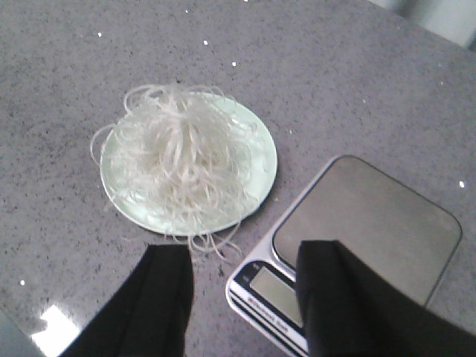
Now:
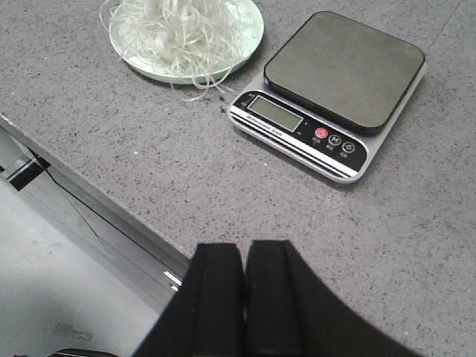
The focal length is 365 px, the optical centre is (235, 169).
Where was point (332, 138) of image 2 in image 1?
hidden
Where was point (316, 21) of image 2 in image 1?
[338, 170]
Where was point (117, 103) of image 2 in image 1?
[101, 255]
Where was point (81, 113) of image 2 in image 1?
[57, 268]
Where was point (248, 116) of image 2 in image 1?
[250, 298]
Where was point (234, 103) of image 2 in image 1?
[235, 278]
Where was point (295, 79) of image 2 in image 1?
hidden
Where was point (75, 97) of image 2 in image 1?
[53, 243]
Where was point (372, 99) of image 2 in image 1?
hidden
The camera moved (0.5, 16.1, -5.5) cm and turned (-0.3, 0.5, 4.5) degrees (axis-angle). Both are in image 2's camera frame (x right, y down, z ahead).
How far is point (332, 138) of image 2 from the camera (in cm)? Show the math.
Same point in image 1: hidden, so can't triangulate
Depth by eye ≈ 35.4 cm
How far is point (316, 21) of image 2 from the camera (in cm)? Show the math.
Same point in image 1: (338, 170)
Lens distortion: small
Without the rotation = (338, 170) rotated by (0.3, -0.5, -4.5) degrees = (334, 160)
Disparity in y = 160 − 21 = 139 px
Pixels from centre = 160 − 169 = -9 px
Depth = (focal length × move down − pixels from centre × move ahead) / disparity = (365 × 16.1 − (-9) × (-5.5)) / 139 = (5876.5 − 49.5) / 139 = 5827 / 139 = 41.9 cm
